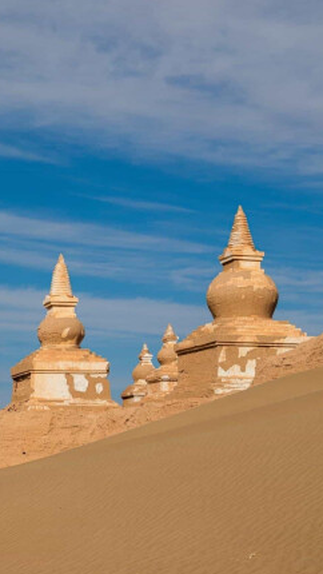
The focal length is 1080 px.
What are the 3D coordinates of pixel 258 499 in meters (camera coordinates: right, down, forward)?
(1.14, 2.52, 12.77)

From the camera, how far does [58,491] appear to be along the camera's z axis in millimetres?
15999

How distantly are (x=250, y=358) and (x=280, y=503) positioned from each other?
1569 cm

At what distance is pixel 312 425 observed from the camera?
15880 millimetres

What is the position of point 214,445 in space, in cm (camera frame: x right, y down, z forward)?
(81, 242, 1651)

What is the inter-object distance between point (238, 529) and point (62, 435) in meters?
20.9

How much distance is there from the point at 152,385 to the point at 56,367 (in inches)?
224

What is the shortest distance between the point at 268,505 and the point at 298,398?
7856mm

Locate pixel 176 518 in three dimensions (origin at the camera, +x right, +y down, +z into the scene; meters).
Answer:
(0.18, 2.76, 12.82)

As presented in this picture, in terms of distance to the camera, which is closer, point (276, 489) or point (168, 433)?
point (276, 489)

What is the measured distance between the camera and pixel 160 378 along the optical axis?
128 ft

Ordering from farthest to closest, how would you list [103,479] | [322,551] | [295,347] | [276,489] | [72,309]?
[72,309] > [295,347] > [103,479] > [276,489] > [322,551]

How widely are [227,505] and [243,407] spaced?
30.7 feet

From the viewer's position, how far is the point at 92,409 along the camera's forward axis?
35260mm

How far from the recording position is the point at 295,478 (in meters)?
13.2

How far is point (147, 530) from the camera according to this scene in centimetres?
1252

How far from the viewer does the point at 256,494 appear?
12997 millimetres

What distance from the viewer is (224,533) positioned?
38.5 ft

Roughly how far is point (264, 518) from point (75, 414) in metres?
22.6

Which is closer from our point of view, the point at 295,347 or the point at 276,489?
the point at 276,489

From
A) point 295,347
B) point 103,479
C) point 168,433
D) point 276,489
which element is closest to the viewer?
point 276,489

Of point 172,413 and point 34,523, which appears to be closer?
point 34,523

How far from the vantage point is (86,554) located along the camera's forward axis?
12069 millimetres
